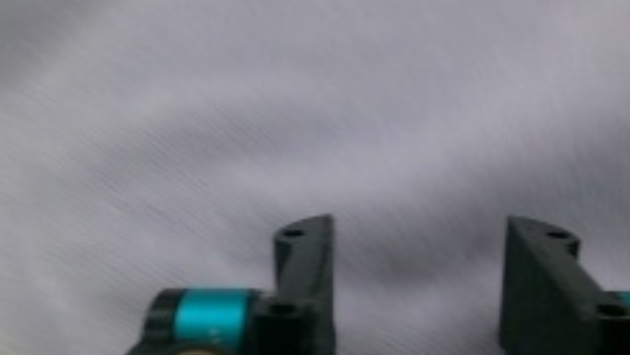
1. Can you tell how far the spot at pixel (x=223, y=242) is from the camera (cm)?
Approximately 12.3 cm
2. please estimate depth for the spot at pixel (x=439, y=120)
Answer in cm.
Approximately 13.8 cm
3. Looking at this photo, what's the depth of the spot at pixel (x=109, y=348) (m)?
Approximately 0.111 m
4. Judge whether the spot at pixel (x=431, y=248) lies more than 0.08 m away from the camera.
Yes
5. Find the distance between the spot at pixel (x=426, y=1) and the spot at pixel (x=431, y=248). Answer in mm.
Approximately 71 mm
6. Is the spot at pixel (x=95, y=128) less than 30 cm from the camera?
Yes
